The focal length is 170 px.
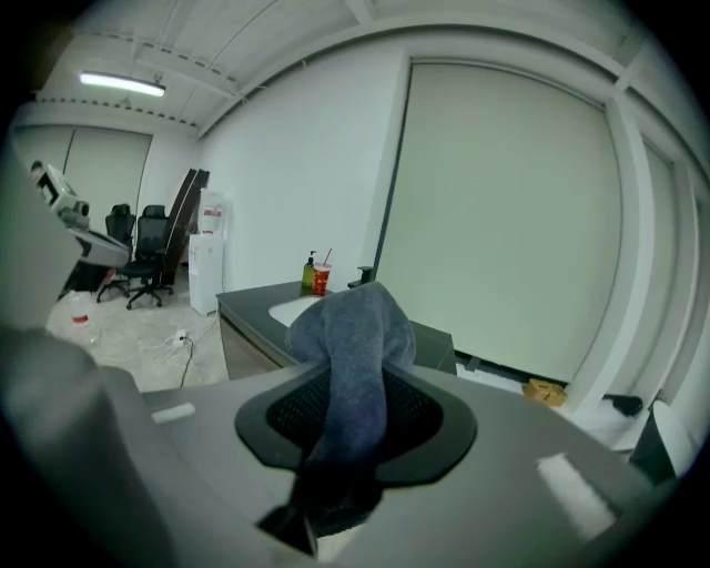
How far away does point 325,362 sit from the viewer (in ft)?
0.311

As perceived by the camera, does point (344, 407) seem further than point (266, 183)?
No

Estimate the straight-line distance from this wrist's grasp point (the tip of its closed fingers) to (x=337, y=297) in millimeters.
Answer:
43

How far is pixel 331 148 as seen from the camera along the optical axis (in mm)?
836

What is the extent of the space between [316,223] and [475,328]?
3.576ft

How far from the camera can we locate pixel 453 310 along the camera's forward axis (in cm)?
85.0

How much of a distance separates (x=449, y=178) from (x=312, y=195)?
0.796m

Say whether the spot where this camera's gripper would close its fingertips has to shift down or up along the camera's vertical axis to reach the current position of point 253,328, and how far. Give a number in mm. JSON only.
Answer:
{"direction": "down", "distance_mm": 82}

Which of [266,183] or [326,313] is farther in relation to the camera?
[266,183]

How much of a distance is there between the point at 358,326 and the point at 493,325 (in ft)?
3.272

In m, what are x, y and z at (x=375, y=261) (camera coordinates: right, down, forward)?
(0.096, -0.126, 1.028)

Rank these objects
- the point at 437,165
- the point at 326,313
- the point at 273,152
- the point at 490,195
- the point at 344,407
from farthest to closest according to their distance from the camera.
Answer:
1. the point at 273,152
2. the point at 437,165
3. the point at 490,195
4. the point at 326,313
5. the point at 344,407

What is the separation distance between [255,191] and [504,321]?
195.4cm

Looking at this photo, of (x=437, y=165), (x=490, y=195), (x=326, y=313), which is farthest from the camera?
(x=437, y=165)

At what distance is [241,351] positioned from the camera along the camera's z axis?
1.618 feet

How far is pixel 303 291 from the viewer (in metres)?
0.746

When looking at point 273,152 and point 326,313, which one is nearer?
point 326,313

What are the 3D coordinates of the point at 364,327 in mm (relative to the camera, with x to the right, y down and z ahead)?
(3, 29, 102)

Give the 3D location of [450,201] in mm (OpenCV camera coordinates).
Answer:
(485, -429, 778)

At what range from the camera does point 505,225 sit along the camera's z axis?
66.9cm

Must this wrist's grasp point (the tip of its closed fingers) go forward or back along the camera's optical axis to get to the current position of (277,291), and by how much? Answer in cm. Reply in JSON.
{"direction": "forward", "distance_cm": 57.2}

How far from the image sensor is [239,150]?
1251 mm

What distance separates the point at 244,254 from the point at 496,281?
72.53 inches

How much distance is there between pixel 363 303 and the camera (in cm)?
11.0

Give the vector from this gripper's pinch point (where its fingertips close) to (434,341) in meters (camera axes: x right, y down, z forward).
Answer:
(0.268, 0.158, 0.436)

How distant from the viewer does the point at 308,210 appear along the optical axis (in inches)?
37.34

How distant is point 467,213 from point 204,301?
231.5cm
